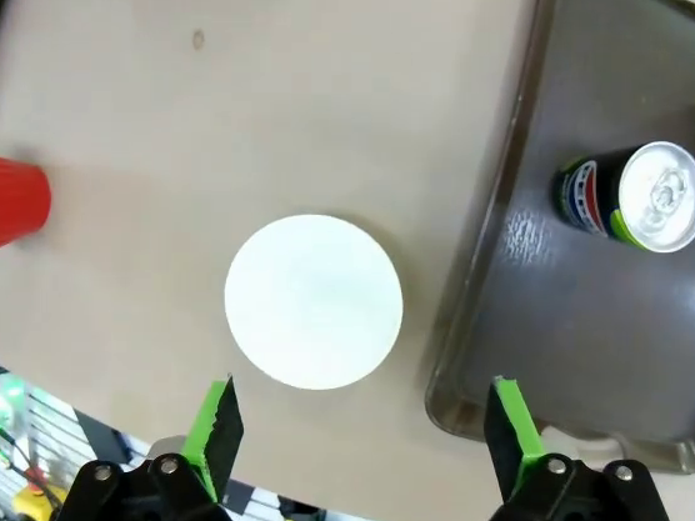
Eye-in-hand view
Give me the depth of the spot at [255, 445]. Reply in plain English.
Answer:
The distance from the camera to the spot at [255, 445] is 35.9 centimeters.
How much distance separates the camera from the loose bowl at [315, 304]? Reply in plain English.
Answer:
Along the camera's viewing axis, the loose bowl at [315, 304] is 27.5 centimeters out.
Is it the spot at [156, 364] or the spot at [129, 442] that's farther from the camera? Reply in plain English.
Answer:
In this photo, of the spot at [156, 364] and the spot at [129, 442], the more distant one is the spot at [129, 442].
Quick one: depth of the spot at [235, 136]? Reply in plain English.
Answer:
The spot at [235, 136] sits 31.5 centimeters from the camera.
